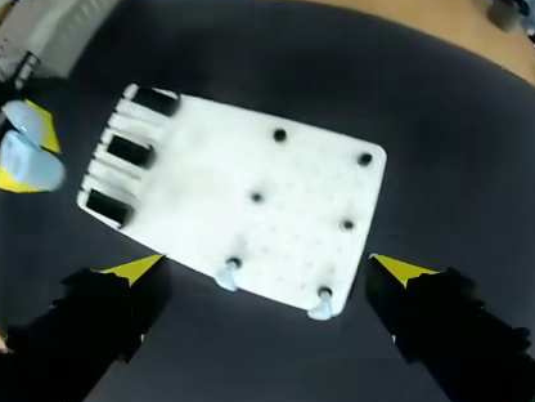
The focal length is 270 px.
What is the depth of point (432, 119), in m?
0.253
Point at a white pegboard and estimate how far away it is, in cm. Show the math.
Location: (286, 205)
Endpoints: (205, 273), (253, 112)
Span in the image = sqrt((253 - 205)**2 + (273 - 112)**2) = 168 px
Real span ~ 15.8 cm
Distance from the camera = focal length * real span / span in the image = 270 * 15.8 / 168 = 25.4 cm
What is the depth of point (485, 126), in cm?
24.6
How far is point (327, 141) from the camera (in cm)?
25.1
